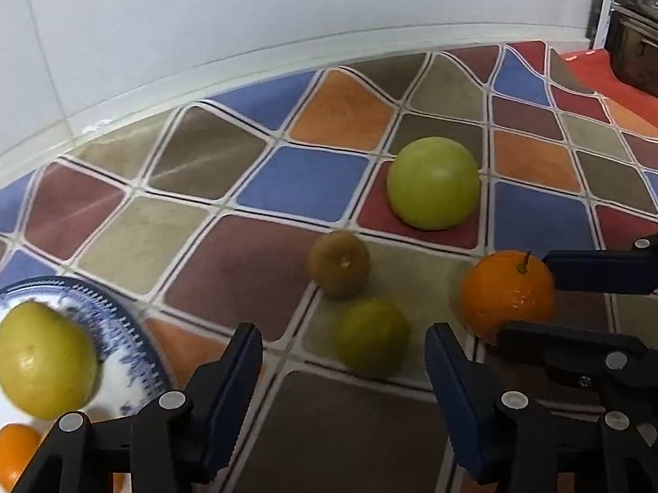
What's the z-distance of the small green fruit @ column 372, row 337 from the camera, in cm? 12.8 cm
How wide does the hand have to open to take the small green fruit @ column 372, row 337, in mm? 30 mm
